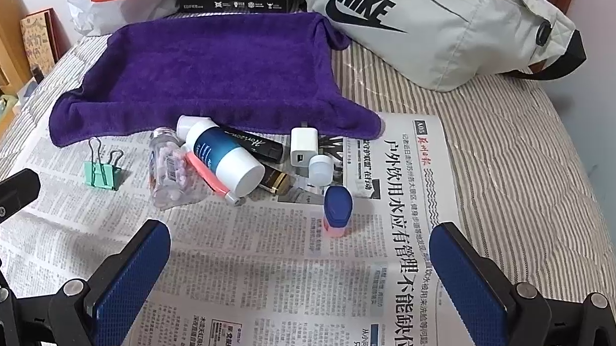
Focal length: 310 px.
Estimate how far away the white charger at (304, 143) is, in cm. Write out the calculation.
Actual size: about 3.9 cm
Edges: (304, 127), (304, 167)
Apparent size = 167 - 127 = 40 px
Distance from the camera = focal length * actual size / apparent size = 310 * 3.9 / 40 = 30.2 cm
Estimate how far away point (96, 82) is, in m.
0.348
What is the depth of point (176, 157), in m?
0.274
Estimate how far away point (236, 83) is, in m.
0.376
